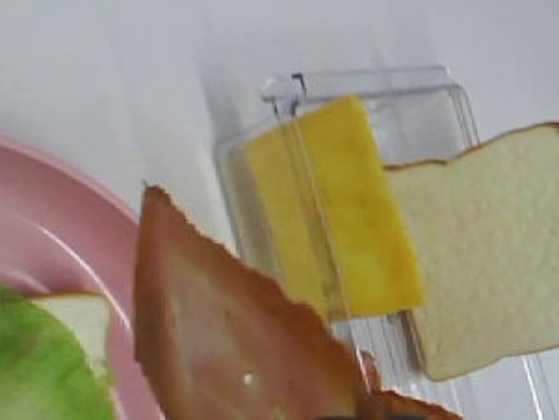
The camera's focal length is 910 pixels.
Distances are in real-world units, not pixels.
- spatial distance the spot at pixel <550, 207> to the spot at pixel <468, 275>: 5.0cm.
- the spot at pixel <19, 277> z distance from camera: 29.9cm.
- the spot at pixel <413, 196> distance to camera: 43.5cm.
- the spot at pixel <468, 275> z-depth: 42.5cm.
- measured depth of the spot at pixel <550, 207>: 41.0cm.
- the spot at pixel <537, 413> z distance from camera: 44.1cm.
- estimated depth of the spot at pixel <151, 171>: 35.9cm.
- range the spot at pixel <413, 196> to the spot at pixel <151, 171>: 13.6cm.
